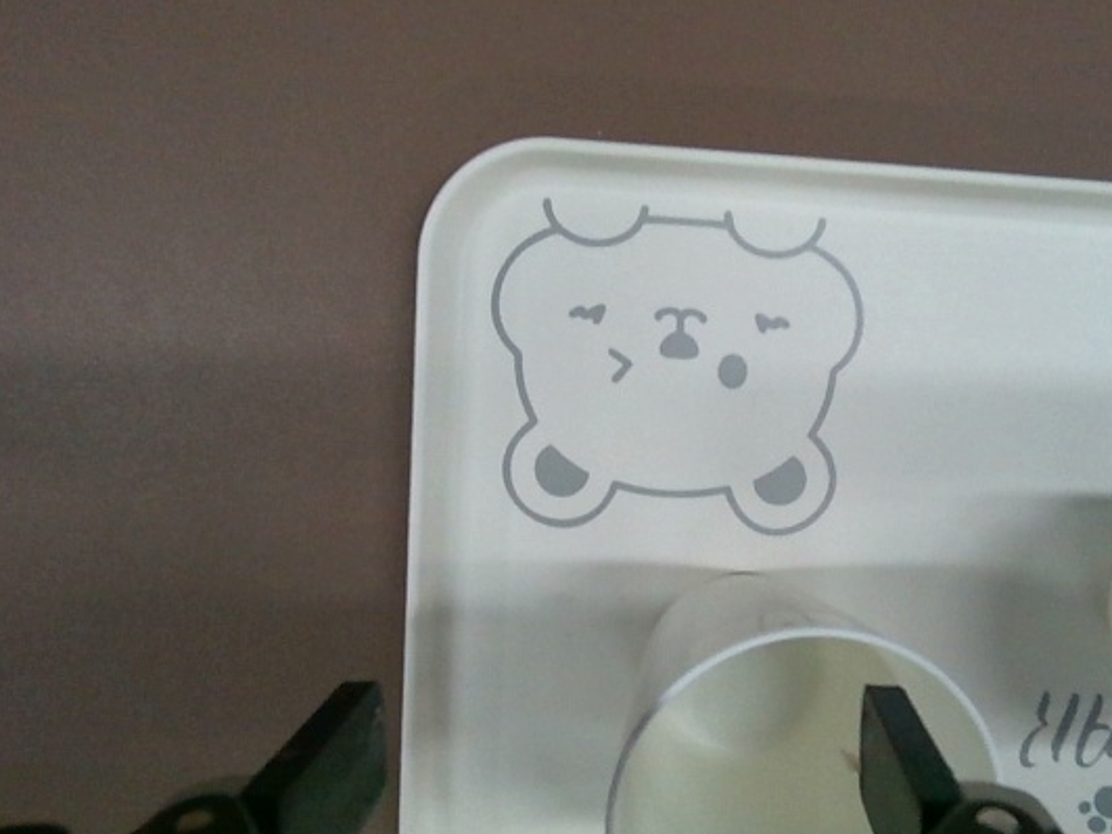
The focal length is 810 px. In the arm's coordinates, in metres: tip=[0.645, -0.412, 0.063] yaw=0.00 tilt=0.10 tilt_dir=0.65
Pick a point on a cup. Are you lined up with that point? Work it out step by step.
Cup: pixel (766, 669)
Where the gripper would land: (622, 729)
Offset right in the picture ≈ 0.042 m
Offset up in the picture ≈ -0.012 m (measured parallel to the ground, though from here the point appears above the landing spot)
Picture right, in the arm's axes = (cos(yaw), sin(yaw)) = (cos(0.00), sin(0.00)) = (1.000, 0.000)
Picture up, in the arm's axes = (-sin(yaw), cos(yaw)) = (0.000, 1.000)
Move = offset right * picture right + offset up * picture up = 0.042 * (1.000, 0.000) + (-0.012) * (0.000, 1.000) = (0.042, -0.012) m
New position = tip + move = (0.645, -0.412) + (0.042, -0.012) = (0.687, -0.424) m
Distance to move = sqrt(0.042^2 + (-0.012)^2) = 0.044 m
Lined up (within 0.02 m)? 0.044 >= 0.02, so no
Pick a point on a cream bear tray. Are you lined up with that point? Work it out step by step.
Cream bear tray: pixel (914, 394)
Where the gripper would land: (622, 729)
Offset right in the picture ≈ 0.086 m
Offset up in the picture ≈ 0.067 m
Picture right, in the arm's axes = (cos(yaw), sin(yaw)) = (cos(0.00), sin(0.00)) = (1.000, 0.000)
Picture up, in the arm's axes = (-sin(yaw), cos(yaw)) = (0.000, 1.000)
Move = offset right * picture right + offset up * picture up = 0.086 * (1.000, 0.000) + 0.067 * (0.000, 1.000) = (0.086, 0.067) m
New position = tip + move = (0.645, -0.412) + (0.086, 0.067) = (0.731, -0.345) m
Distance to move = sqrt(0.086^2 + 0.067^2) = 0.109 m
Lined up (within 0.02 m)? 0.109 >= 0.02, so no
